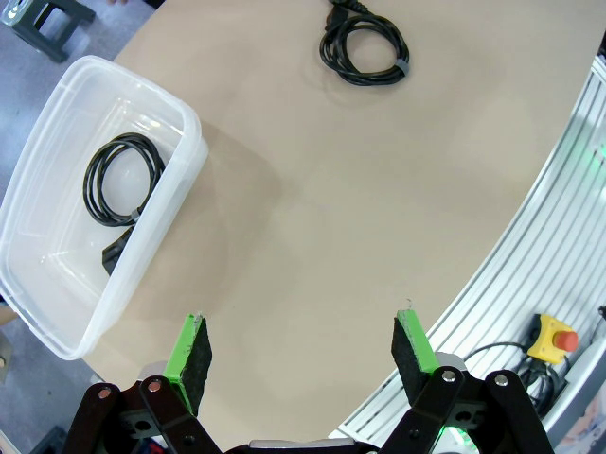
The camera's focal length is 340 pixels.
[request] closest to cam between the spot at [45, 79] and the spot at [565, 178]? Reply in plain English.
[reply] Between the spot at [45, 79] and the spot at [565, 178], the one more in the foreground is the spot at [565, 178].
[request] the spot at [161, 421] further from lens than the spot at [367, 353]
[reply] No.
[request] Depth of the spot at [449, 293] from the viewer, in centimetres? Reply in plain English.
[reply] Along the camera's viewing axis, the spot at [449, 293] is 41.1 cm out.
